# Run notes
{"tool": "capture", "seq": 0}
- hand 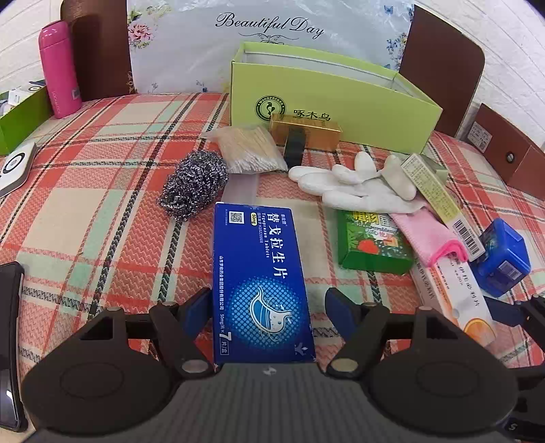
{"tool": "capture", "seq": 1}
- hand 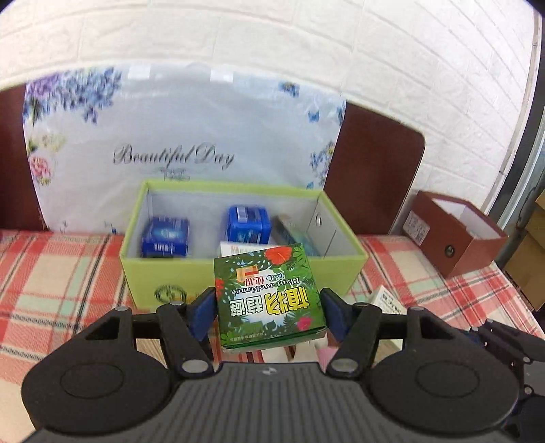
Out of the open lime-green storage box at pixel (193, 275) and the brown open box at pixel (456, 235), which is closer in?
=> The open lime-green storage box
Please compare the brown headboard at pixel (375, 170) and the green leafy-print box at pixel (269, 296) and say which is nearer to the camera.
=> The green leafy-print box
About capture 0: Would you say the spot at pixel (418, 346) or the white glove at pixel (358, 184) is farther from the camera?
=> The white glove at pixel (358, 184)
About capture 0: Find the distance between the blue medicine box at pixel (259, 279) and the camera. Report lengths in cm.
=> Approximately 13.8 centimetres
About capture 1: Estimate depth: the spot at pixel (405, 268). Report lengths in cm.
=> Approximately 42.8 centimetres
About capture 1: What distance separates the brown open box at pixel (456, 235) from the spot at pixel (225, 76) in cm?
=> Approximately 48.6 centimetres
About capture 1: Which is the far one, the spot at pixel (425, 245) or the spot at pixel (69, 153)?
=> The spot at pixel (425, 245)
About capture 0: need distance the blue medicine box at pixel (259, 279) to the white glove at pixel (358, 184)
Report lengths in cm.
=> Approximately 12.8 centimetres
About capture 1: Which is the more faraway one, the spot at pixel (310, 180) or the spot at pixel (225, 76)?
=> The spot at pixel (310, 180)
